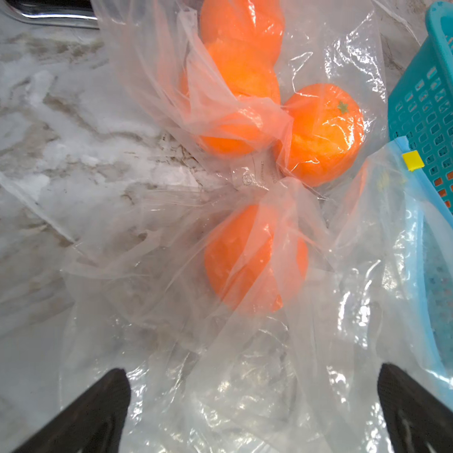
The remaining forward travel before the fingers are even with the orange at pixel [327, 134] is 13.5 cm.
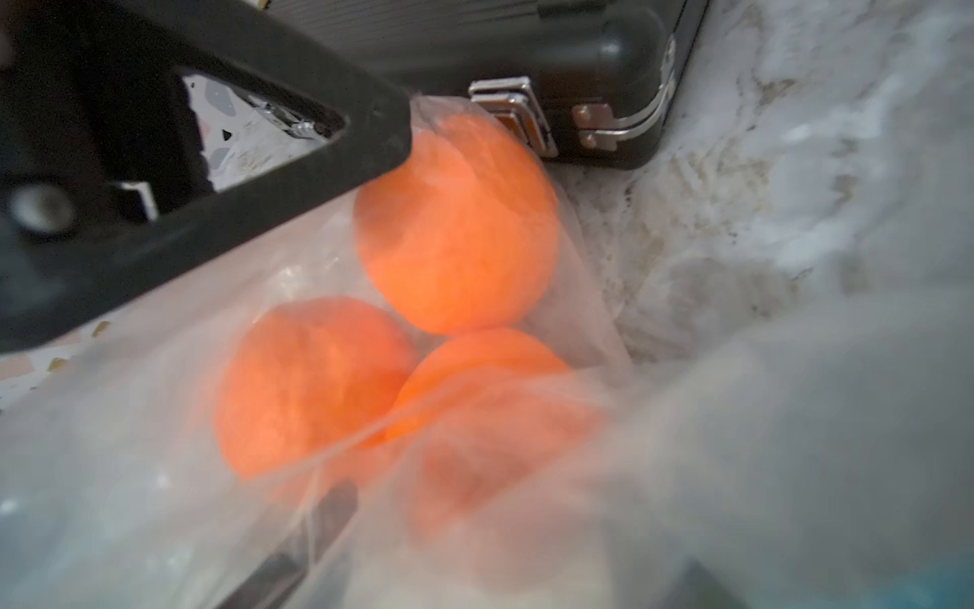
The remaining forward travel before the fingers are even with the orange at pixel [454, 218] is 4.5 cm.
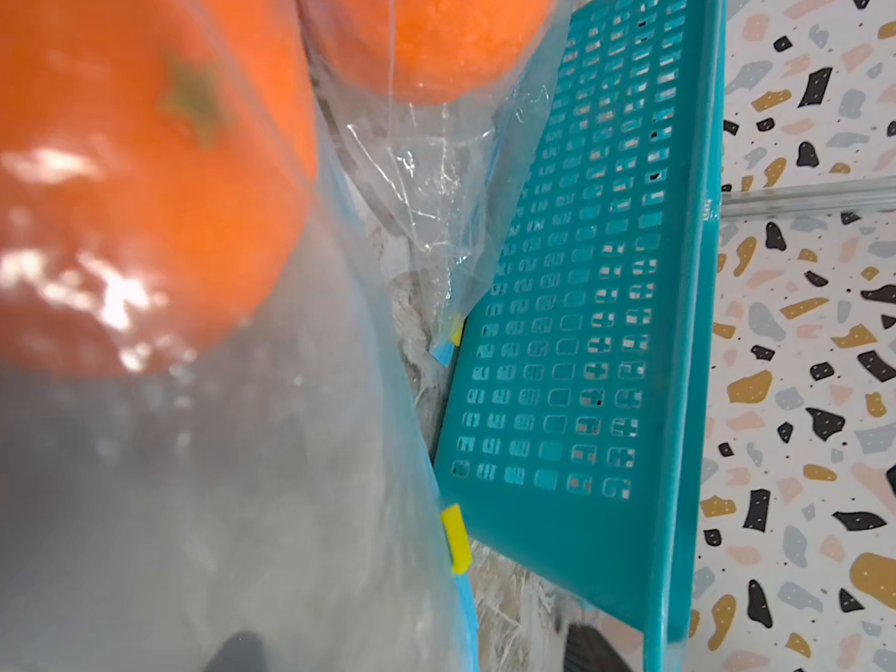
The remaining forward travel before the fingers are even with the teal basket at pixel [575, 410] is 10.6 cm.
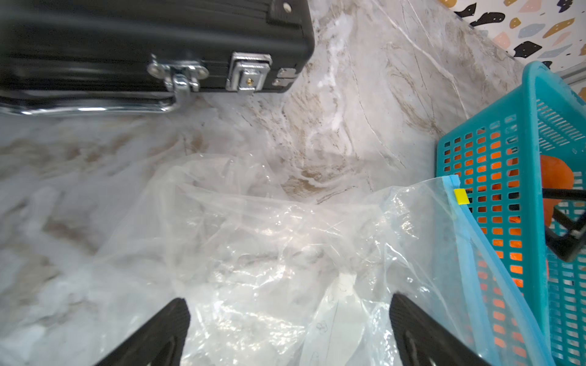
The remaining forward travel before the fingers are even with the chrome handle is 7.3 cm.
